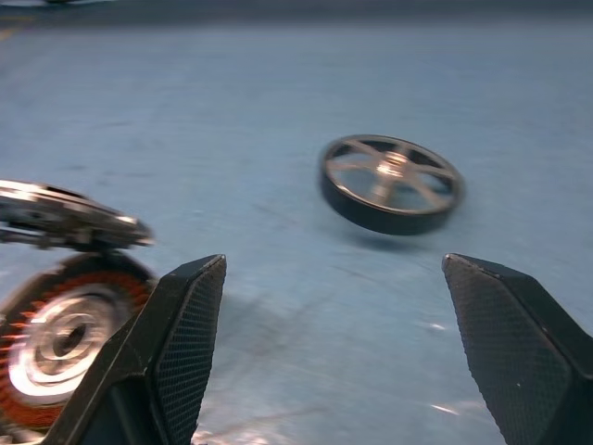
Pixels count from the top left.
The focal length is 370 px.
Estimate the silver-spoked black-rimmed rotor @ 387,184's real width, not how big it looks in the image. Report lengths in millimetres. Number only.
90
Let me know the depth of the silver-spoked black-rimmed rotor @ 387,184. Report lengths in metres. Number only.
0.247
